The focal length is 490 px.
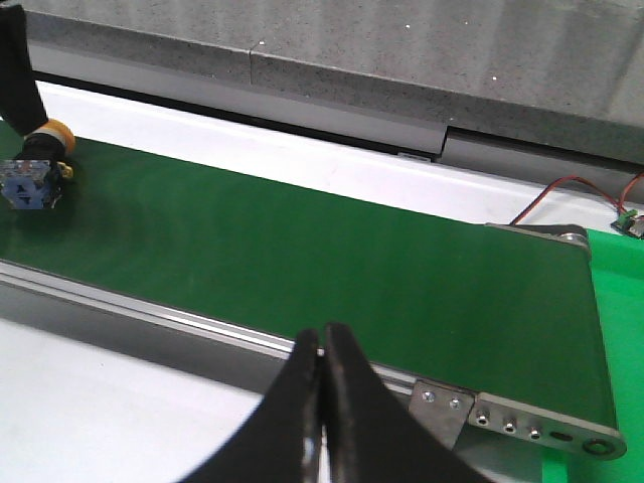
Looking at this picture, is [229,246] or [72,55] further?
[72,55]

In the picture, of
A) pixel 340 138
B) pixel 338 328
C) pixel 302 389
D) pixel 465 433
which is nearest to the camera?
pixel 302 389

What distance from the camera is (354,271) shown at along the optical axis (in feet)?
1.129

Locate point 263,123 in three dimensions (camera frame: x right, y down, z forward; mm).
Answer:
(-69, -133, 618)

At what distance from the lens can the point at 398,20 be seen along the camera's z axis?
648 mm

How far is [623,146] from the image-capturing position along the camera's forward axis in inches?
19.22

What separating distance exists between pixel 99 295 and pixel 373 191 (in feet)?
0.979

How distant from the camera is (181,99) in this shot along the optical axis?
61.6 centimetres

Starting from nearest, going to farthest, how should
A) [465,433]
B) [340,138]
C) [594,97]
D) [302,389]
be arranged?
1. [302,389]
2. [465,433]
3. [594,97]
4. [340,138]

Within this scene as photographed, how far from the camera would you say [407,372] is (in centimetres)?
28.8

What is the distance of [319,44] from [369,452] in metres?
0.560

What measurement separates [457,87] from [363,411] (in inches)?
19.17

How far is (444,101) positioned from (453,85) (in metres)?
0.020

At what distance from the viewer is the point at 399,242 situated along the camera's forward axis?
1.208 feet

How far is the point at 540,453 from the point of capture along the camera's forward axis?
0.970 ft

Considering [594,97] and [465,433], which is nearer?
[465,433]

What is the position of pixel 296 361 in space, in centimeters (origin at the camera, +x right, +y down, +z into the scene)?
(-0.4, 2.5, 9.4)

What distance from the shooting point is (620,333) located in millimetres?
401

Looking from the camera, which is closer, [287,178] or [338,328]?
[338,328]

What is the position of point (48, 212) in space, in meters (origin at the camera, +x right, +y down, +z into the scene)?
(-0.198, -0.013, 0.367)

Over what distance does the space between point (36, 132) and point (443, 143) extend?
0.404m

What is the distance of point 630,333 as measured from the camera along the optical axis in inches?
15.79

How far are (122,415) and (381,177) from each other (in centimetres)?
34.5
